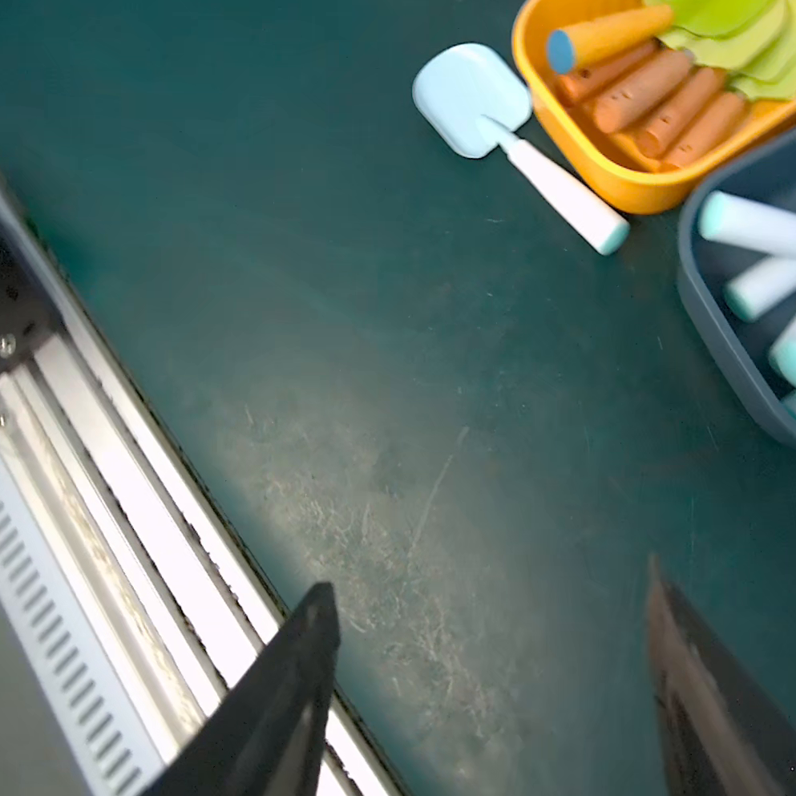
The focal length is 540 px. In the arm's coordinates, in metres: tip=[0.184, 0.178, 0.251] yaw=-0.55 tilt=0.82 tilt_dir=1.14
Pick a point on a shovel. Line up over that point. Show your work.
Shovel: pixel (472, 94)
Where the gripper would land: (539, 561)
Gap right in the picture: about -0.042 m
Gap up in the picture: about 0.309 m
Picture right, in the arm's axes = (cos(yaw), sin(yaw)) = (cos(-0.55), sin(-0.55)) = (0.853, -0.523)
Picture up, in the arm's axes = (-sin(yaw), cos(yaw)) = (0.523, 0.853)
Move = gap right * picture right + gap up * picture up = -0.042 * (0.853, -0.523) + 0.309 * (0.523, 0.853) = (0.126, 0.286) m
New position = tip + move = (0.184, 0.178) + (0.126, 0.286) = (0.310, 0.464) m
Length of the move = sqrt(0.126^2 + 0.286^2) = 0.313 m
Lined up before the move (within 0.02 m)? 0.313 >= 0.02, so no
